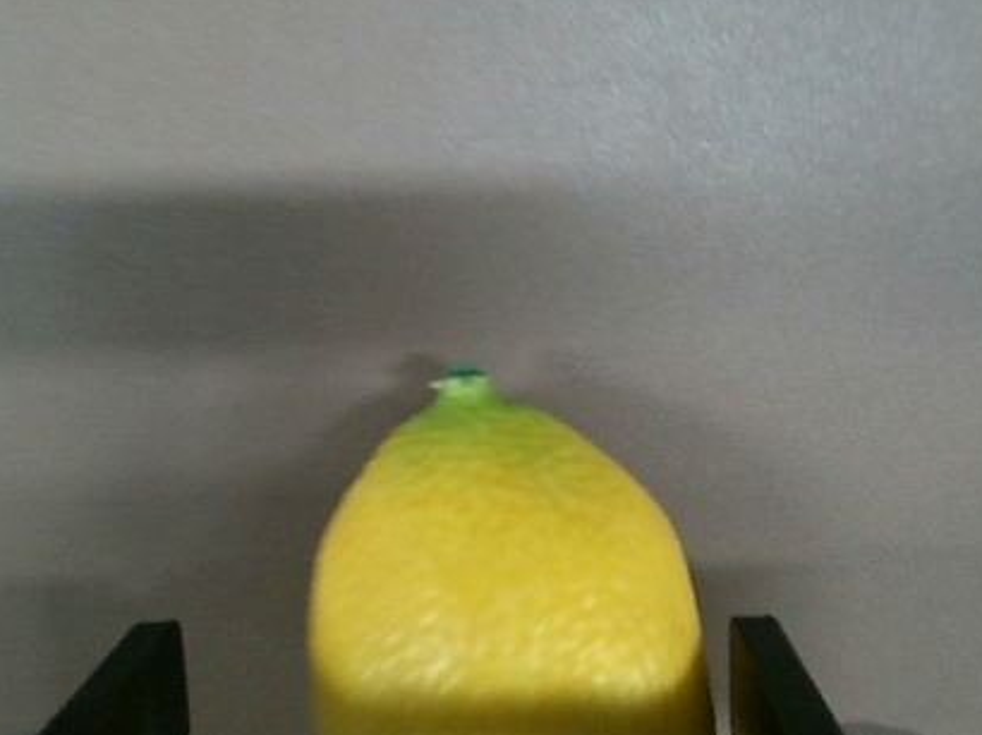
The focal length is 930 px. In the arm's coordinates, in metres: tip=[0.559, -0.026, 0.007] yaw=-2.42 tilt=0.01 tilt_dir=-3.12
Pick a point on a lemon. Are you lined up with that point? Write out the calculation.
Lemon: at (511, 697)
Spot straight below the gripper: (459, 633)
Error right in the picture: about 0.009 m
Error up in the picture: about 0.015 m, ignoring height (the point only appears below the landing spot because of the viewpoint)
Picture right, in the arm's axes = (cos(yaw), sin(yaw)) = (cos(-2.42), sin(-2.42)) = (-0.751, -0.661)
Picture up, in the arm's axes = (-sin(yaw), cos(yaw)) = (0.661, -0.751)
Move = error right * picture right + error up * picture up = 0.009 * (-0.751, -0.661) + 0.015 * (0.661, -0.751) = (0.003, -0.017) m
Goal = tip + move = (0.559, -0.026) + (0.003, -0.017) = (0.562, -0.043) m
Length of the move = sqrt(0.003^2 + (-0.017)^2) = 0.017 m
Lined up (within 0.02 m)? 0.017 < 0.02, so yes
